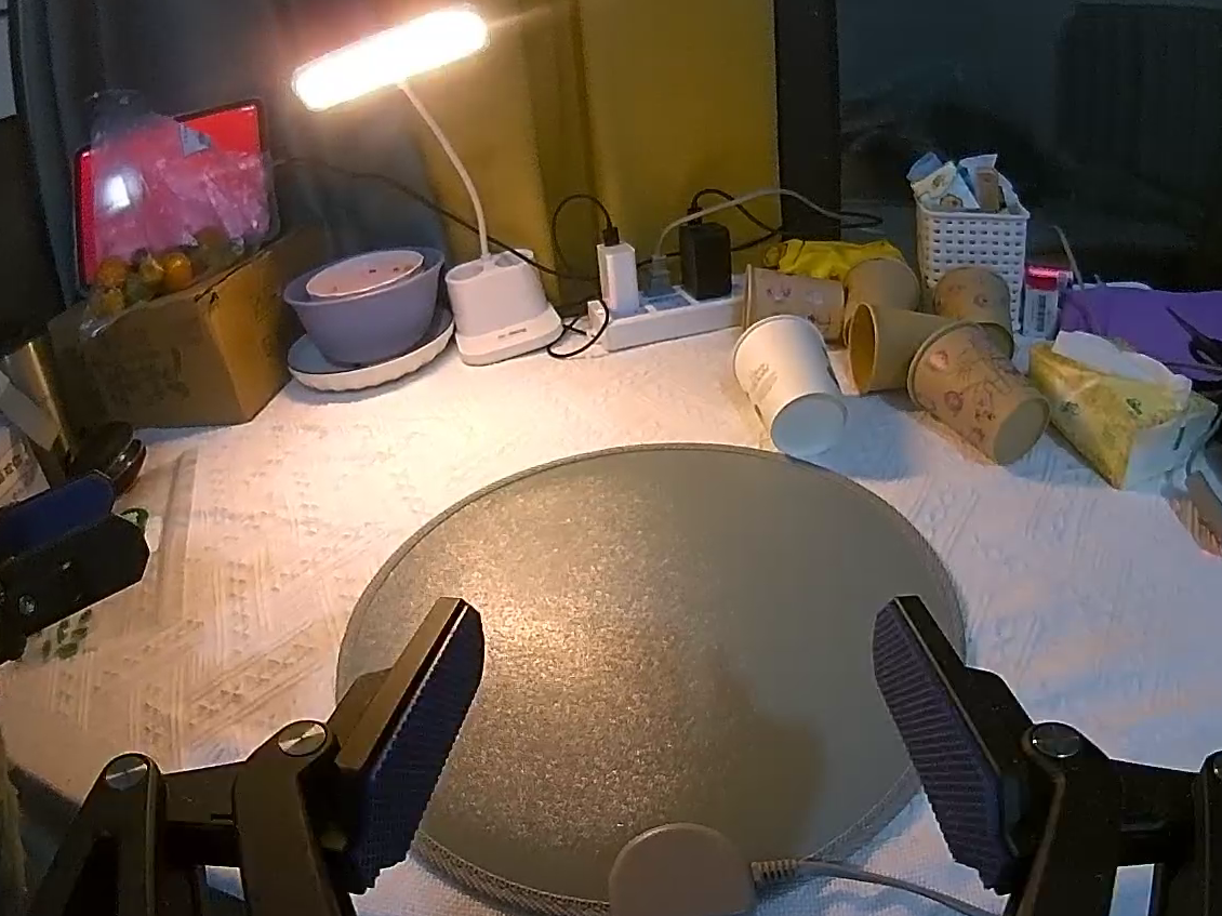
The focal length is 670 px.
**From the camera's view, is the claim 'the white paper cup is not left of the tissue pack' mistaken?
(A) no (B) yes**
B

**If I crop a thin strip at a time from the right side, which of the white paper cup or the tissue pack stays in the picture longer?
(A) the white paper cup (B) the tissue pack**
A

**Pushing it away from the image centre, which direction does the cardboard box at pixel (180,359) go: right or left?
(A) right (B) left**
B

